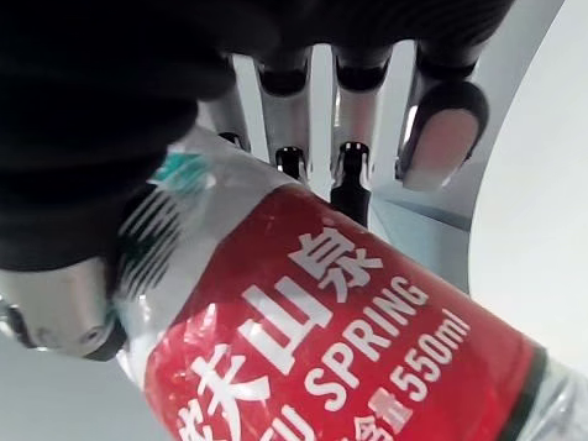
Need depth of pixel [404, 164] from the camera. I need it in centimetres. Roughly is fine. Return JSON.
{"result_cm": 11}
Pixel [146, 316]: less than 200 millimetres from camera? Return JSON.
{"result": true}
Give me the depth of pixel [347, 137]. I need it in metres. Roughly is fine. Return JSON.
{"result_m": 0.14}
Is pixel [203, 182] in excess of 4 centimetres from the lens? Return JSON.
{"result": true}
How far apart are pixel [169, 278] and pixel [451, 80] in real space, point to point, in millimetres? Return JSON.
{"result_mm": 77}
